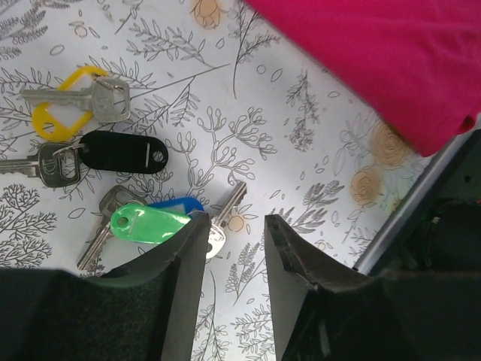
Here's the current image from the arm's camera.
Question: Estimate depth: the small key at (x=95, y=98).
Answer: 0.159 meters

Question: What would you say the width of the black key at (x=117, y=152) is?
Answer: 0.021 meters

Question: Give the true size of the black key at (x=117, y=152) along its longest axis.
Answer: 0.047 meters

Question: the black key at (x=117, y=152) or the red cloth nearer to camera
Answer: the black key

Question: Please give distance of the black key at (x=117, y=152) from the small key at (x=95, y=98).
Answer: 0.031 meters

